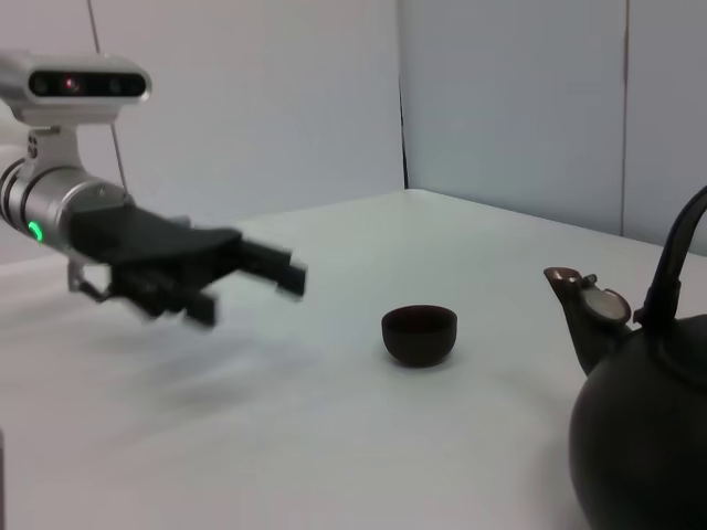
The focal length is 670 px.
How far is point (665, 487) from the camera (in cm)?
20.5
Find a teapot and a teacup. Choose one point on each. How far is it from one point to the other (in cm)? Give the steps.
Teapot: at (641, 442), depth: about 21.6 cm
Teacup: at (420, 335), depth: about 42.4 cm
Gap across the image: about 5.4 cm
Depth gap = 42.4 - 21.6 = 20.8 cm
Distance = sqrt(gap across the image^2 + depth gap^2) = sqrt(5.4^2 + 20.8^2) = 21.5 cm
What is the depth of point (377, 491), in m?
0.319
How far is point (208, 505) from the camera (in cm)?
31.9
